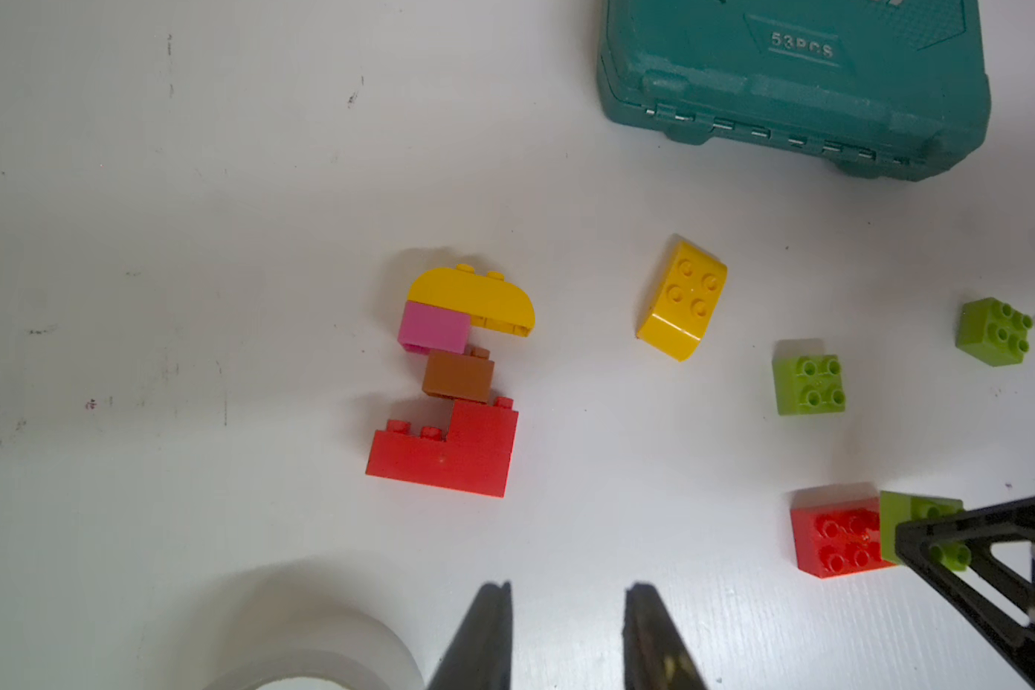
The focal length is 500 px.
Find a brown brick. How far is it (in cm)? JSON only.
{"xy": [459, 374], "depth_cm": 23.7}
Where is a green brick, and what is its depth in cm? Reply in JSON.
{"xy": [995, 327], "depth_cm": 31.3}
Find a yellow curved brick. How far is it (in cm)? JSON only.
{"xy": [459, 290], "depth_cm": 24.5}
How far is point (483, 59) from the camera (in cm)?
30.3
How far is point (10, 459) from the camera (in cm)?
22.3
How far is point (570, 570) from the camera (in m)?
0.260
